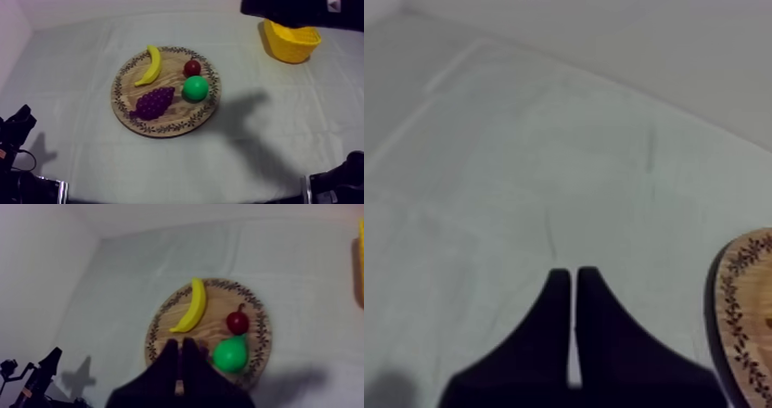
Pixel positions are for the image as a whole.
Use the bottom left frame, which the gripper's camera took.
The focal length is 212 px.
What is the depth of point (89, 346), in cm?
64.5
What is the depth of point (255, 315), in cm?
43.6
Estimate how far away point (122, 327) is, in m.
0.614
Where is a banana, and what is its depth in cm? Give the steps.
Pixel: (193, 306)
Edges: (181, 332), (203, 284)
Size in the image = √((203 - 181)² + (332 - 284)²) = 53 px
True size ≈ 12.5 cm
Distance = focal length × true size / size in the image = 212 × 12.5 / 53 = 50.0 cm
